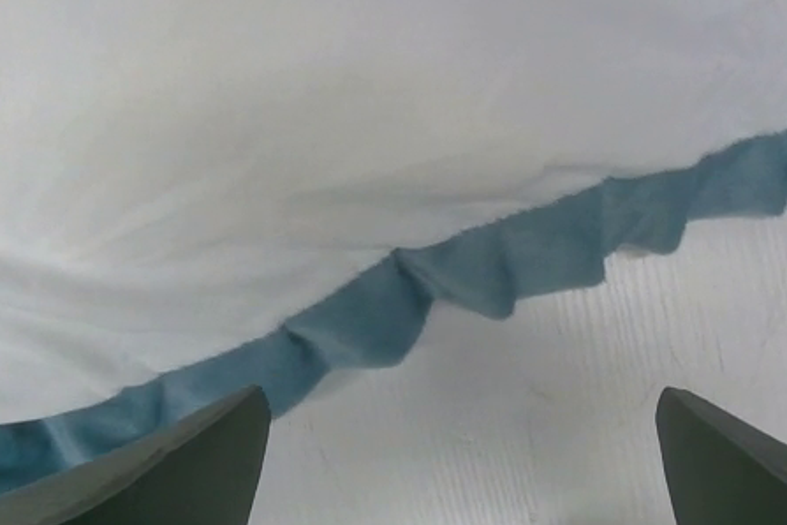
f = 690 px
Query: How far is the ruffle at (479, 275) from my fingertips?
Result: 6.1 inches
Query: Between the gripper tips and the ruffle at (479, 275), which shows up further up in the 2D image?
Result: the ruffle at (479, 275)
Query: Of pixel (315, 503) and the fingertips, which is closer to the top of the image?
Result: the fingertips
